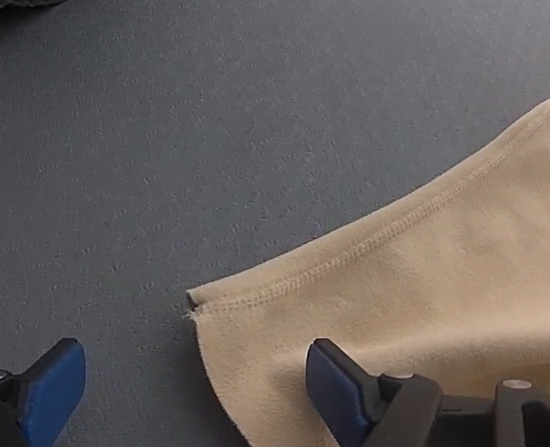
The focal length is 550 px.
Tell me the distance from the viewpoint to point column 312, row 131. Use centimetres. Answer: Approximately 19.6 cm.
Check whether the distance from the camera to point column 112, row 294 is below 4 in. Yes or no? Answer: no
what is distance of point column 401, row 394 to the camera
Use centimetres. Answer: That's 9.8 cm.
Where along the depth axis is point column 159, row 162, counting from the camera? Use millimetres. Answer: Roughly 183 mm from the viewpoint.
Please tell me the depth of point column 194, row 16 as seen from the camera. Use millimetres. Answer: Estimated at 224 mm.
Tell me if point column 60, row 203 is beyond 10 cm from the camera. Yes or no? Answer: yes
